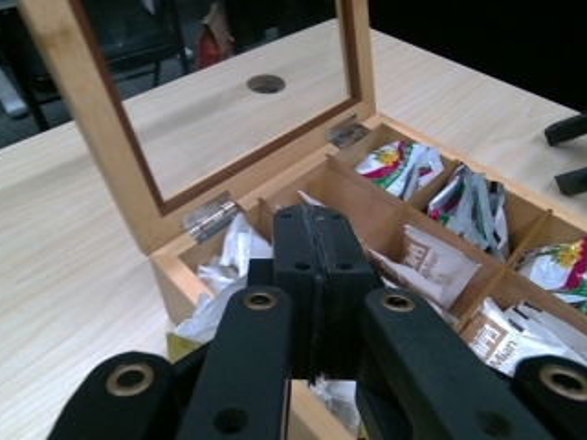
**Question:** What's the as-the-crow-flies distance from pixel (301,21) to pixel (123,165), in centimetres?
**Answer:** That's roughly 16.6 centimetres.

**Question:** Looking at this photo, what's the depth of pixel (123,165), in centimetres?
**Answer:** I'd say 20.9 centimetres.

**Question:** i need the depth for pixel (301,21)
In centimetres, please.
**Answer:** It's about 28.2 centimetres away.

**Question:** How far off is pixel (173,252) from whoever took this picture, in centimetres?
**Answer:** Roughly 23.3 centimetres.

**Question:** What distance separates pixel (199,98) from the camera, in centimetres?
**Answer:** Depth: 24.2 centimetres.

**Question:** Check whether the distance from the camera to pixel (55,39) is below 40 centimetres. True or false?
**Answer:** True.

